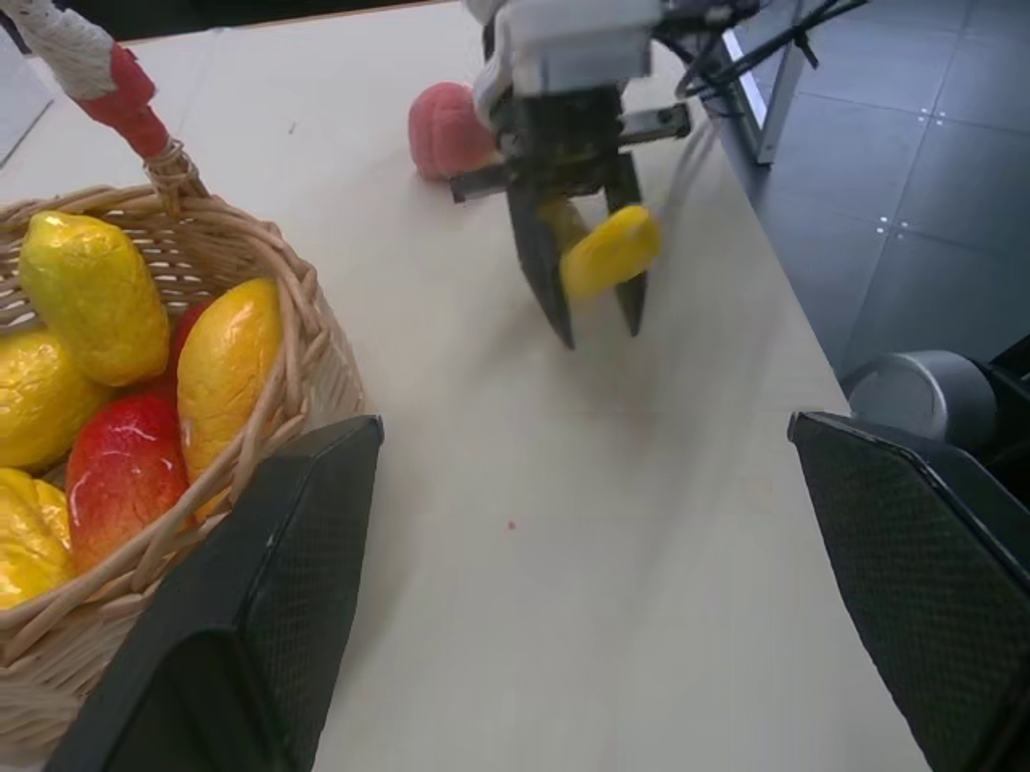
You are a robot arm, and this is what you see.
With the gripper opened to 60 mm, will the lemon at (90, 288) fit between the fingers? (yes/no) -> Yes.
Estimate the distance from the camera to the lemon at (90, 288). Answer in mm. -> 256 mm.
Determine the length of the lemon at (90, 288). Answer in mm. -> 76 mm.
